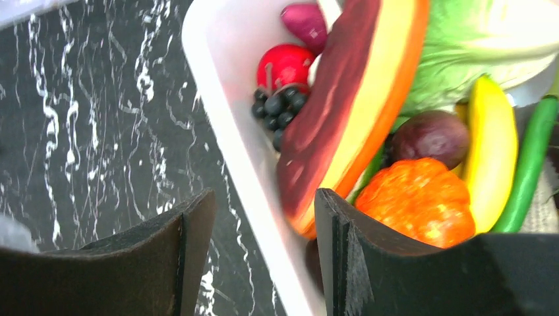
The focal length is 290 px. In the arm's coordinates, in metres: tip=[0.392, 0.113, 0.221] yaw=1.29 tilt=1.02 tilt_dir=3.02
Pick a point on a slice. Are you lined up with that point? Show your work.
Slice: pixel (336, 133)
Spot straight below the gripper: (292, 194)
Error right in the image ≈ 0.036 m
Error up in the image ≈ 0.045 m
Image right, in the arm's axes = (cos(yaw), sin(yaw)) = (cos(1.29), sin(1.29)) = (0.277, 0.961)
Image up, in the arm's axes = (-sin(yaw), cos(yaw)) = (-0.961, 0.277)
Move = error right × image right + error up × image up = 0.036 × (0.277, 0.961) + 0.045 × (-0.961, 0.277) = (-0.033, 0.047) m
New position = tip + move = (0.392, 0.113) + (-0.033, 0.047) = (0.359, 0.160) m
Length of the move = √((-0.033)² + 0.047²) = 0.057 m
Lined up (within 0.02 m)? 0.057 ≥ 0.02, so no
